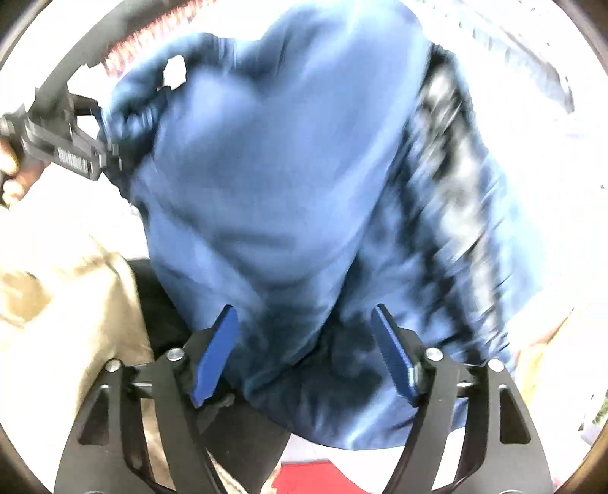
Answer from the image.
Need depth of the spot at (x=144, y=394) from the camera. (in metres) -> 0.060
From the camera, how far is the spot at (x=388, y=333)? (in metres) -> 0.089
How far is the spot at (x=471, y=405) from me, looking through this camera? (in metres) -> 0.056
